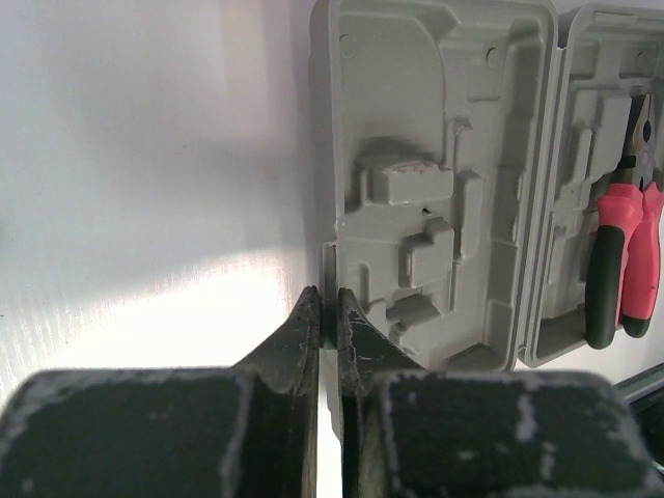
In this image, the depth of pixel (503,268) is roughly 22 centimeters.
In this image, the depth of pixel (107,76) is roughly 13 centimeters.
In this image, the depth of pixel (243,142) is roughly 16 centimeters.
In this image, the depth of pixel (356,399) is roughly 4 centimeters.
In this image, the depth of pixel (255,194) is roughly 16 centimeters.
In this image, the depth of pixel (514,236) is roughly 21 centimeters.
